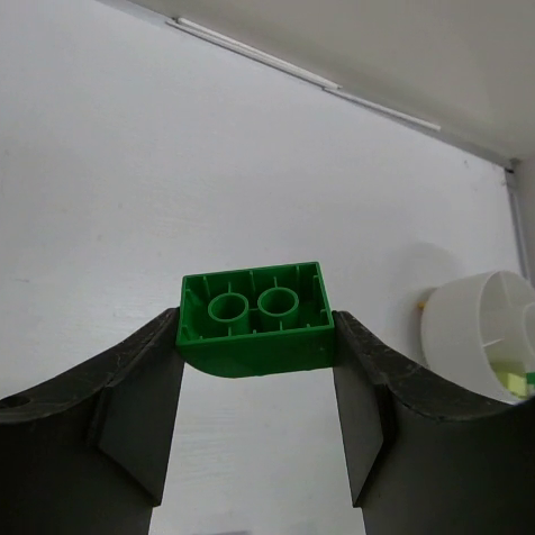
How wide is the green brick at pixel [252, 322] from the gripper's point of view? Reply in plain English.
About 0.048 meters, judging by the image.
